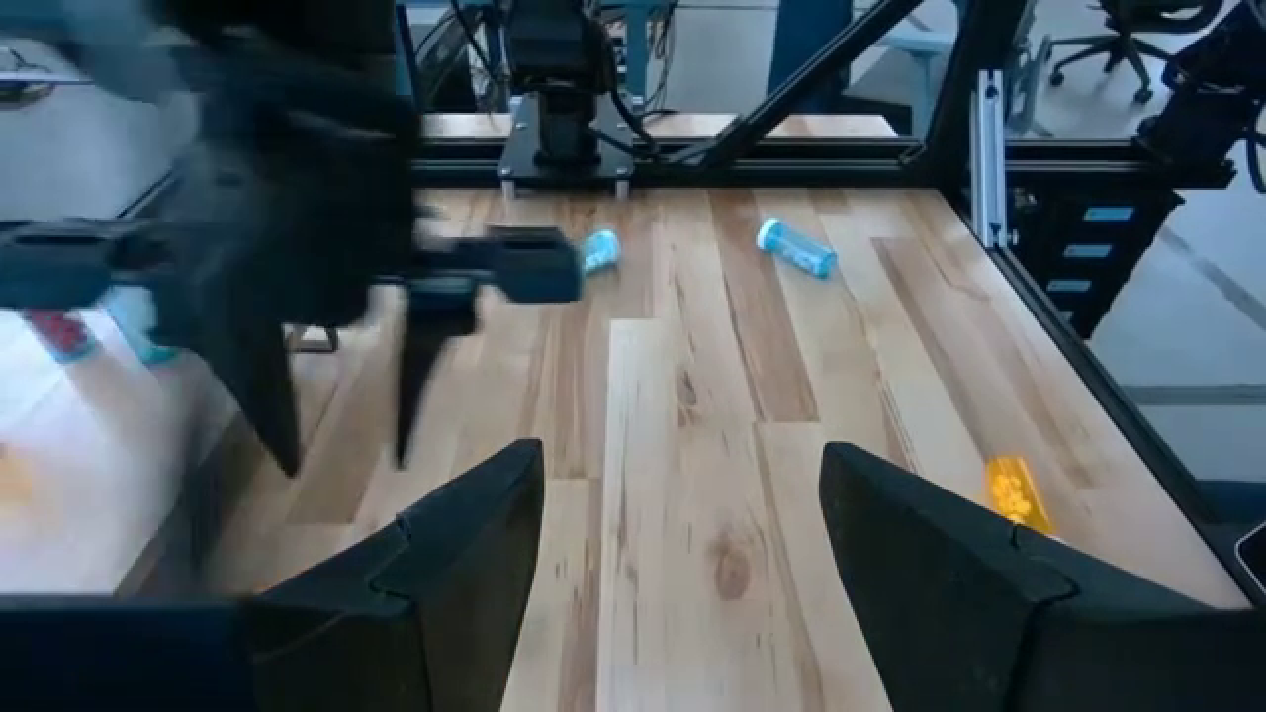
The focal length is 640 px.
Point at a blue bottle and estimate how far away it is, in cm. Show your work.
Pixel: (780, 240)
Opposite edges: (759, 229), (834, 266)
Size in the image = √((834 - 759)² + (266 - 229)²) = 84 px
True size ≈ 6.7 cm
Distance = focal length × true size / size in the image = 640 × 6.7 / 84 = 51.0 cm
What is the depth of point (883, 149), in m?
0.650
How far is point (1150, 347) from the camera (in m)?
1.750
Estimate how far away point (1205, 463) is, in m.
1.436
